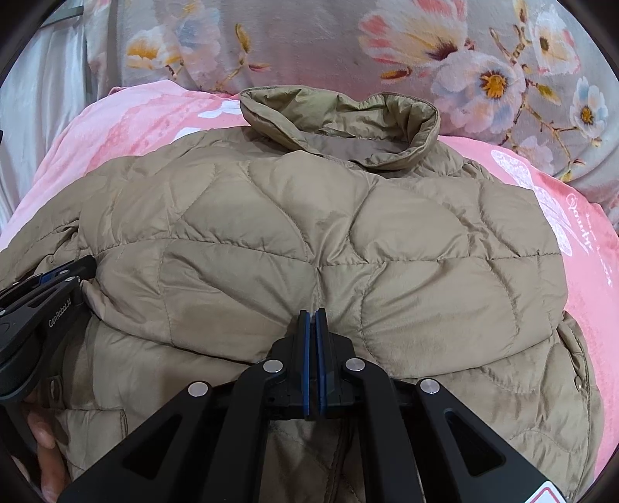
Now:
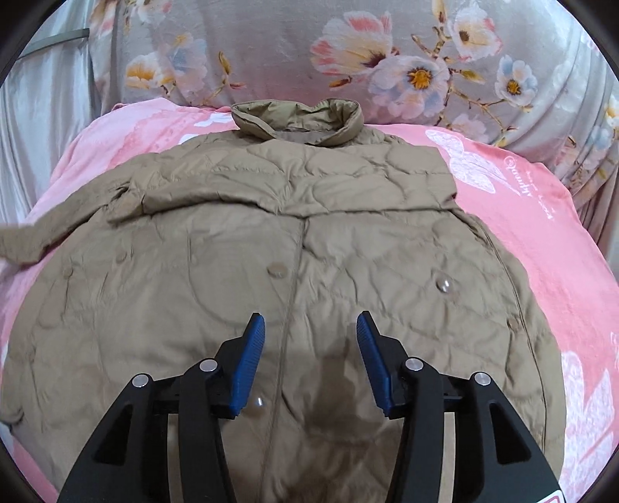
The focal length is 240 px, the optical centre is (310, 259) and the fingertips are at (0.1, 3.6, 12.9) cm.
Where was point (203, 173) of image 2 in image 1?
[160, 236]
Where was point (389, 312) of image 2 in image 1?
out of view
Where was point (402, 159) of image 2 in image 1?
[505, 219]
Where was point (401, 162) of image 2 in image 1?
[505, 226]
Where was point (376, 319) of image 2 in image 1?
out of view
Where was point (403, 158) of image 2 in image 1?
[505, 215]
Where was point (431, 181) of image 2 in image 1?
[544, 272]
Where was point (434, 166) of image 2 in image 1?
[545, 240]
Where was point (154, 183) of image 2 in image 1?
[103, 238]
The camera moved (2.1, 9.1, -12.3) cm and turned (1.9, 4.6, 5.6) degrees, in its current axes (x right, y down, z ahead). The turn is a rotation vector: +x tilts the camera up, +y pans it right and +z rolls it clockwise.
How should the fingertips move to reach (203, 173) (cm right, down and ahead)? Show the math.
Same point in image 1: (160, 236)
Lens distortion: too large to triangulate
Depth ≈ 23.1 cm
Right of the camera ≈ -11.7 cm
Down from the camera ≈ -9.4 cm
Offset = (right, down, depth) - fingertips = (-11.7, -9.4, 23.1) - (0.1, 3.6, 12.9) = (-11.8, -13.0, 10.2) cm
Between the fingers? no
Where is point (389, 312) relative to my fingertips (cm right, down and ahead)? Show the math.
Same point in image 1: out of view, so can't triangulate
Depth ≈ 14.3 cm
Right of the camera ≈ 4.9 cm
Down from the camera ≈ 3.3 cm
Offset = (right, down, depth) - fingertips = (4.9, 3.3, 14.3) - (0.1, 3.6, 12.9) = (4.8, -0.3, 1.4) cm
Between the fingers? maybe
